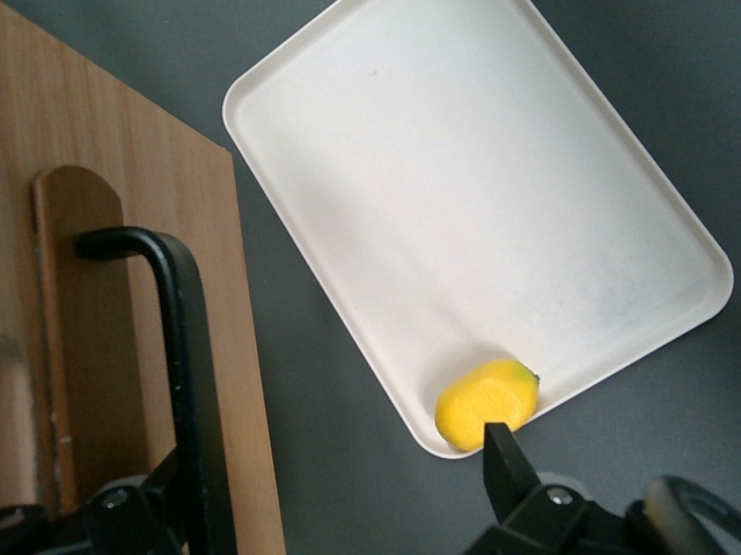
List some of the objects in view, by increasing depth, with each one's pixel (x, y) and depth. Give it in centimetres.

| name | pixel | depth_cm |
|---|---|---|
| wooden cabinet door | [58, 108] | 15.3 |
| yellow lemon | [506, 391] | 31.4 |
| white tray | [460, 191] | 36.8 |

